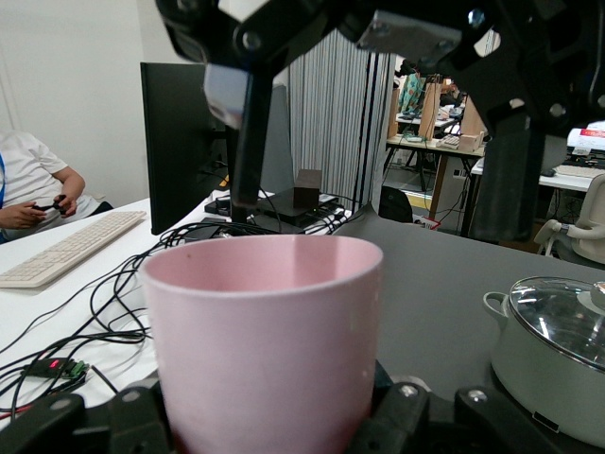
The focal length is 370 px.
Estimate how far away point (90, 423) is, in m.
0.104
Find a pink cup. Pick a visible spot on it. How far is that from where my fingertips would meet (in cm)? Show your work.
Where the fingertips would meet: at (282, 369), depth ≈ 16.4 cm
Pink cup: at (266, 321), depth ≈ 8.6 cm
Ahead = object depth − fingertip depth = 8.6 − 16.4 = -7.8 cm
Right of the fingertips ≈ 0.1 cm
Down from the fingertips ≈ -4.1 cm
Total distance = √(ahead² + right² + down²) = √((-7.8)² + 0.1² + (-4.1)²) = 8.8 cm
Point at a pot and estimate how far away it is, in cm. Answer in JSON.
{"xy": [549, 350], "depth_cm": 48.6}
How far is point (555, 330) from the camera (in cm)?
50.2
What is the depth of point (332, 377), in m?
0.099
